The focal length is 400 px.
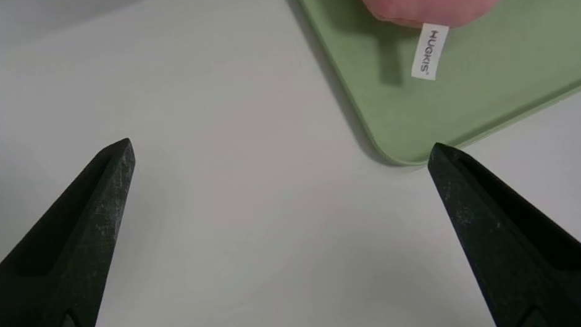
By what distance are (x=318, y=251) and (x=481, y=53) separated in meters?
0.223

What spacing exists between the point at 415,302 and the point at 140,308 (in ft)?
0.691

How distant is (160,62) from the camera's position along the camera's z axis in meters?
0.317

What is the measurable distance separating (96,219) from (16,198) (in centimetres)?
25.6

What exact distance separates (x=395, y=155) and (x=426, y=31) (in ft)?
0.318

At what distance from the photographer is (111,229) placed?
9.7 cm

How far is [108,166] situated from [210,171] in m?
0.209

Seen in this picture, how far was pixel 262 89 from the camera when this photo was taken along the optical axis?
327mm

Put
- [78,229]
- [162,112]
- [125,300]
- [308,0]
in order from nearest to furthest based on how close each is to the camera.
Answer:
[78,229] → [125,300] → [162,112] → [308,0]

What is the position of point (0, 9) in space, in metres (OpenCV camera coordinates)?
(-0.237, -0.126, 0.303)

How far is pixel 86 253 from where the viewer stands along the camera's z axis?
80 millimetres

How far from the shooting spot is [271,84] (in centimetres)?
32.9

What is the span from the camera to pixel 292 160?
1.053 feet

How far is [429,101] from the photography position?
346 mm

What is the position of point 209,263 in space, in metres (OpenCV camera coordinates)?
(-0.062, 0.076, 0.298)

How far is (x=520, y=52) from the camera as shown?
36.7 cm

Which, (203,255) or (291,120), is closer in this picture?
(203,255)

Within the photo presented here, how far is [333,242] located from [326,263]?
0.057 ft

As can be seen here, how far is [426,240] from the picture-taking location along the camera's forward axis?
328 mm

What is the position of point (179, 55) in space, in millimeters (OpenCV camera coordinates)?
(-91, -88, 320)

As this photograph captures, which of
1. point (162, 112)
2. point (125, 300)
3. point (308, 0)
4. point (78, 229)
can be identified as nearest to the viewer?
point (78, 229)

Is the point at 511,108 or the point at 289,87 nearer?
the point at 289,87

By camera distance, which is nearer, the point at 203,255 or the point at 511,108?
the point at 203,255
